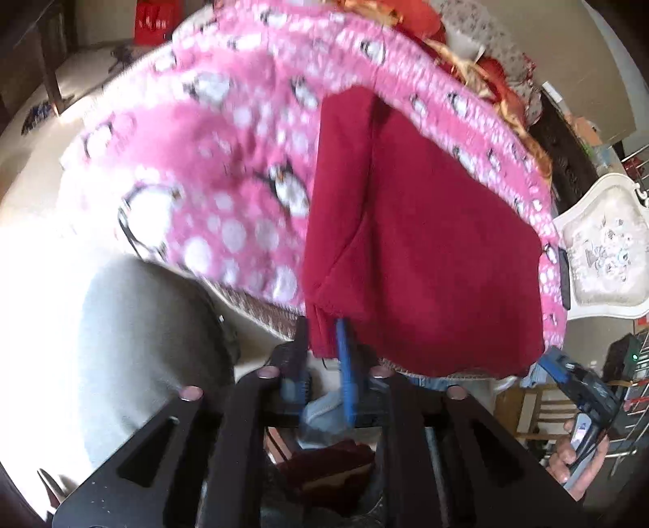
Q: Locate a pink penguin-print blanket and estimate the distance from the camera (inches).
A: (227, 171), 6.6 in
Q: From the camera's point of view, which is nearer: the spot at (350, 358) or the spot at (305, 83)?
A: The spot at (350, 358)
